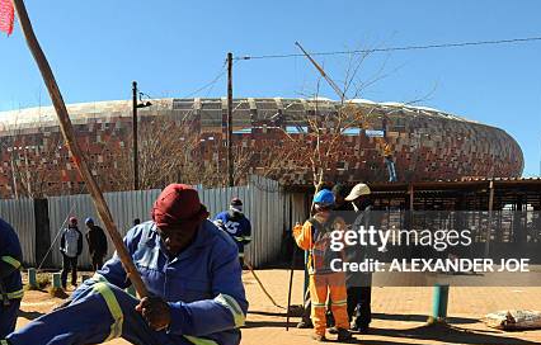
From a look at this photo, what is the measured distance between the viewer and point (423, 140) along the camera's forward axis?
40325 millimetres

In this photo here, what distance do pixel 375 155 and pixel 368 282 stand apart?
98.6 ft

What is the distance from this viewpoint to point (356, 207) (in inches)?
266

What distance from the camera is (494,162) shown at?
50.0 metres

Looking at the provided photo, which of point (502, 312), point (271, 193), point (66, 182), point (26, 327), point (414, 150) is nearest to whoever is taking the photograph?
point (26, 327)

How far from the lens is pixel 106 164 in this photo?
1278 inches

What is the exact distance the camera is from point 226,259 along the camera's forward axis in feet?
7.75

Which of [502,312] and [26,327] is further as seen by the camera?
[502,312]

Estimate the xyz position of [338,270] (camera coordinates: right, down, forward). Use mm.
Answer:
(812, 1183, 6109)

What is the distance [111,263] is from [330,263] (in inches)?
156

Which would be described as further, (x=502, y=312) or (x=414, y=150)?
(x=414, y=150)

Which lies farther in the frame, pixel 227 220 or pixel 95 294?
pixel 227 220

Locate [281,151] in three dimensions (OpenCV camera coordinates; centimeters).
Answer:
(63, -127, 3040)

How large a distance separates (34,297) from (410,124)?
3422cm

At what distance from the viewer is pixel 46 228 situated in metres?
16.4

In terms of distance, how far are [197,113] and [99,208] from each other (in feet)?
106

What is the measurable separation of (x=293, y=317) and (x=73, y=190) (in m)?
27.3

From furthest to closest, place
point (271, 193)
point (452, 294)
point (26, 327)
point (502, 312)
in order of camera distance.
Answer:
point (271, 193) > point (452, 294) > point (502, 312) > point (26, 327)

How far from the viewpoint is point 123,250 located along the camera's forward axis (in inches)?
87.5

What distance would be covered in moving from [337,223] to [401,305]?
142 inches

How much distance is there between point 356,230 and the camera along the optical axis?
21.8 ft

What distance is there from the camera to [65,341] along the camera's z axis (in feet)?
6.53

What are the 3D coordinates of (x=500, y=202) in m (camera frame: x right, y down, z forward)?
(10.67, 1.38, 23.93)
